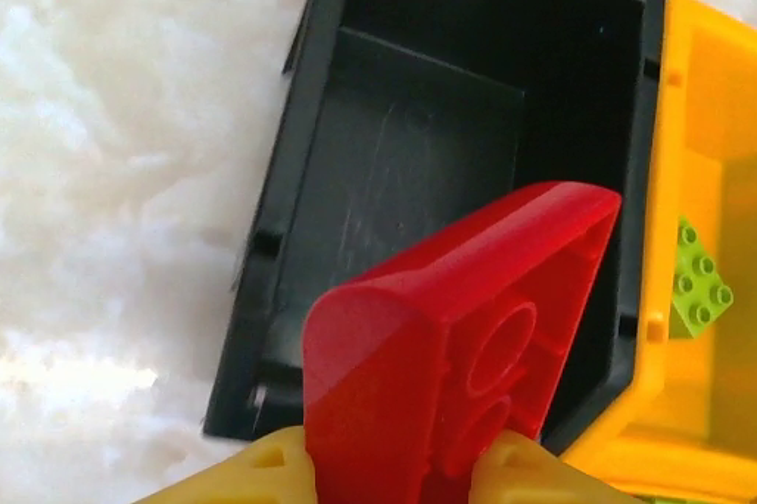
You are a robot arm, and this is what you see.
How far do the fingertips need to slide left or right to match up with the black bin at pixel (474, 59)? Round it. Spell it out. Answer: Right: four centimetres
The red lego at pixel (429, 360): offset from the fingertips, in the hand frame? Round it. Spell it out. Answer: Right: zero centimetres, up: four centimetres, back: two centimetres
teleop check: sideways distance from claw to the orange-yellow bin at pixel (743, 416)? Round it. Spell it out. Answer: Right: sixteen centimetres
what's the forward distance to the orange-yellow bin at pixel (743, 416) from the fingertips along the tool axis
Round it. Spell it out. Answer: Thirteen centimetres
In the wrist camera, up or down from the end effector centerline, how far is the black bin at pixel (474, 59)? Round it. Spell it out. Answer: Up: four centimetres
